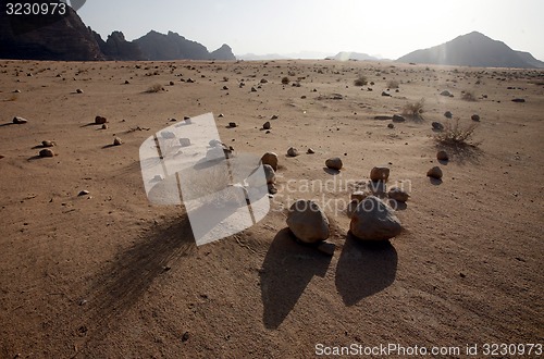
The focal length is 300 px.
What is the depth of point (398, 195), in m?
3.678
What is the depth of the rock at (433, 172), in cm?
436.3
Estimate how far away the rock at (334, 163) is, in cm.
452.0
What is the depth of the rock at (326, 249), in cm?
268.2
